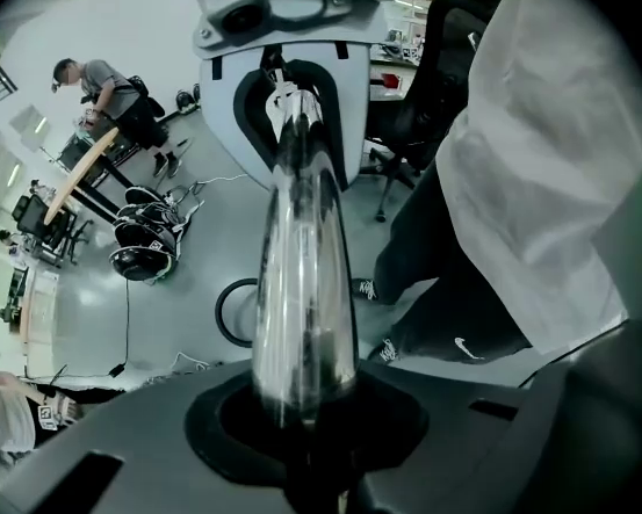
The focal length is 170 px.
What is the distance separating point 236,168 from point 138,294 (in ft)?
4.310

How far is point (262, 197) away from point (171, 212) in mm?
698

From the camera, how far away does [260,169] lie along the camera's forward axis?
0.115m

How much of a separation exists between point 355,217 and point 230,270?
850 millimetres

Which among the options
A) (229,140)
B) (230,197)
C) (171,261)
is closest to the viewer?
(229,140)

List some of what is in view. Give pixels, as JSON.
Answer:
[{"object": "wand", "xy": [302, 266]}]

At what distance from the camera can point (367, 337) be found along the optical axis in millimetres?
831

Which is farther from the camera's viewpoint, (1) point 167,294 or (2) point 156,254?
(1) point 167,294

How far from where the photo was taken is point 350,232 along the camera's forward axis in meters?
1.072

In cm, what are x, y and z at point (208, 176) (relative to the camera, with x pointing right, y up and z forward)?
(-100.4, 75.3, 134.7)

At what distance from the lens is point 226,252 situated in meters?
1.027

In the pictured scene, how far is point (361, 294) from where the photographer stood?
35.75 inches

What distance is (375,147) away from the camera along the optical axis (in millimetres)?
1427

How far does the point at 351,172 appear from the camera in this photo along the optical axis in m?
0.124

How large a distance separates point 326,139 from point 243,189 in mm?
1362

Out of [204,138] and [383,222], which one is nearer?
[383,222]

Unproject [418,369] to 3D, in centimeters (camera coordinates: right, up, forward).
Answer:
(52.7, -57.8, 76.9)

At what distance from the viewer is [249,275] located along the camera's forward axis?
96.4 centimetres
